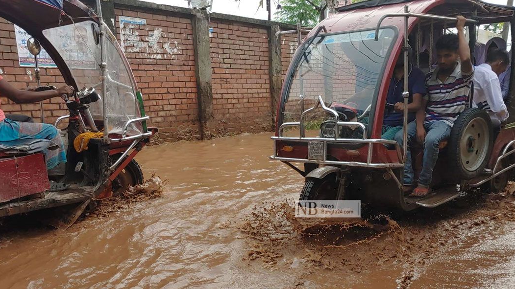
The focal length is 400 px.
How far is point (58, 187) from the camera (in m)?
4.348
